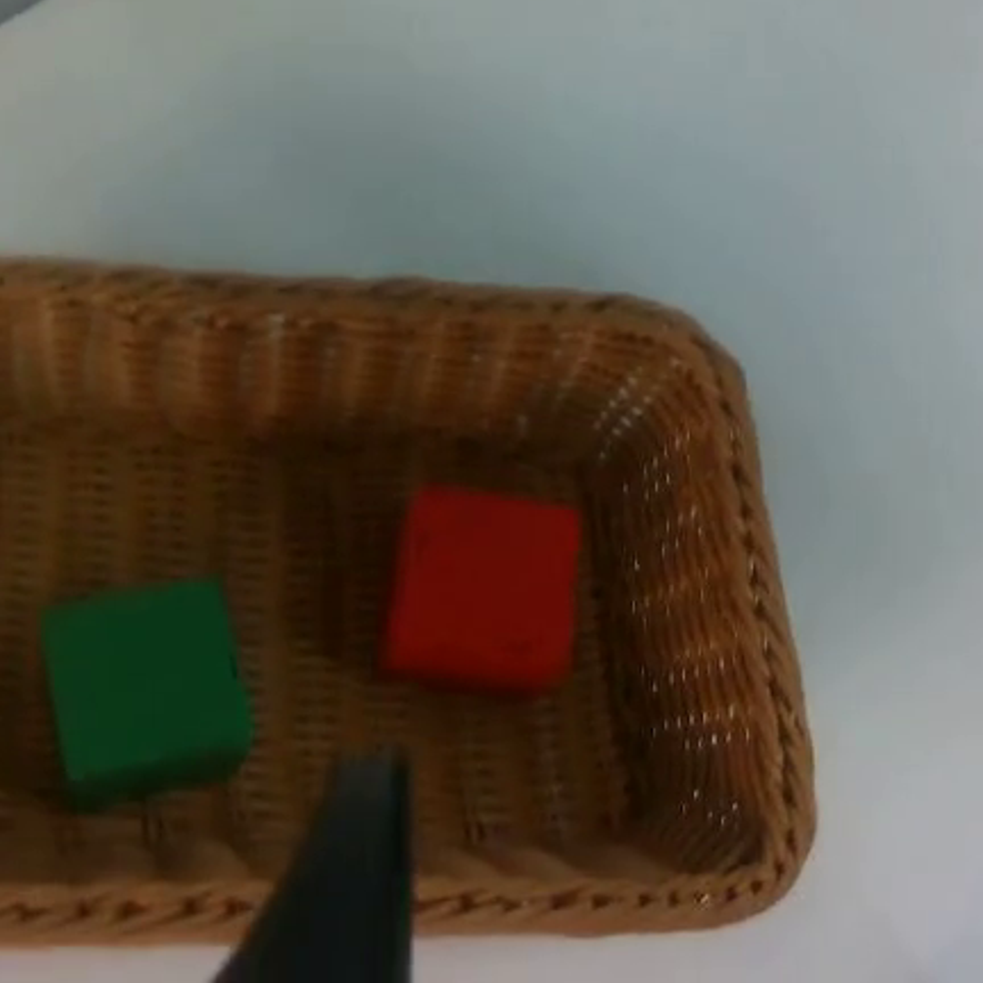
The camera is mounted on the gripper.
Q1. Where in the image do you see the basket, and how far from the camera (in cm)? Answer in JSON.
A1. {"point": [230, 290], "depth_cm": 42.3}

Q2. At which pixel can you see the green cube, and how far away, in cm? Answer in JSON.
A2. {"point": [144, 690], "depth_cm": 36.9}

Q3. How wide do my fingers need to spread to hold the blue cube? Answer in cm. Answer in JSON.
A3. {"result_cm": null}

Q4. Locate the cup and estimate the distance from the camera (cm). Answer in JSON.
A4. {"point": null, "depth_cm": null}

